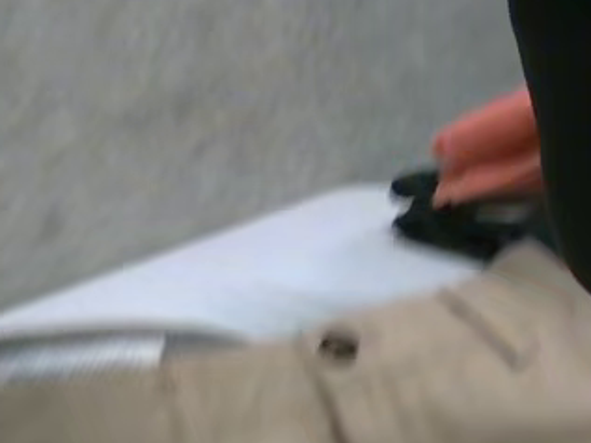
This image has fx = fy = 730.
The spot at (109, 293) is at a depth of 752 mm.
In camera coordinates, the spot at (170, 289) has a depth of 757 mm.
In this image, the depth of the spot at (435, 222) is roughly 775 mm.
The camera is separated from the spot at (94, 0) by 744 mm.
The estimated depth of the spot at (56, 241) from the camera is 755 mm.
The camera sees the spot at (17, 281) at a depth of 730 mm.
